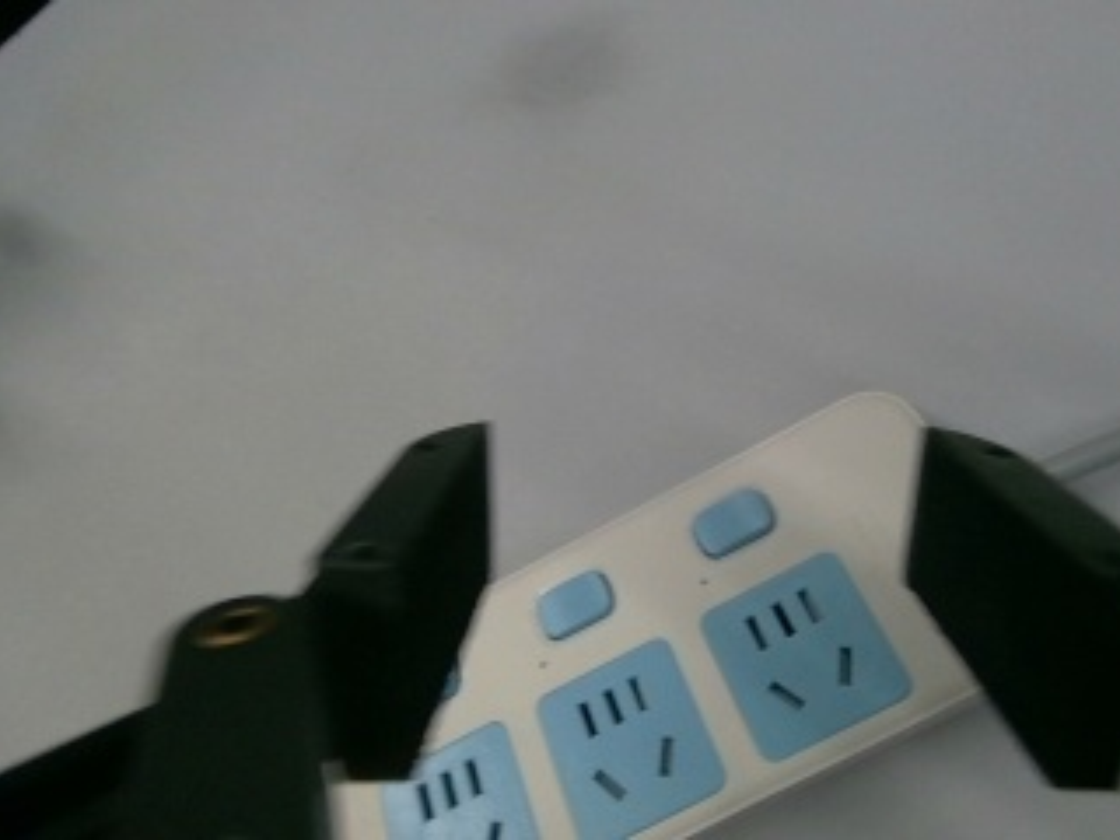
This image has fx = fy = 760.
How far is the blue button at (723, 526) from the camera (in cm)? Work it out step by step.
True size ≈ 1.8 cm
Opposite edges: (696, 540), (768, 504)
Size in the image = √((768 - 696)² + (540 - 504)²) = 80 px
Distance = focal length · true size / size in the image = 760 · 1.8 / 80 = 17.1 cm
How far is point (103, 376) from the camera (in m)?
0.319
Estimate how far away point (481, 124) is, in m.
0.311
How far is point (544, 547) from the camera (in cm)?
22.0
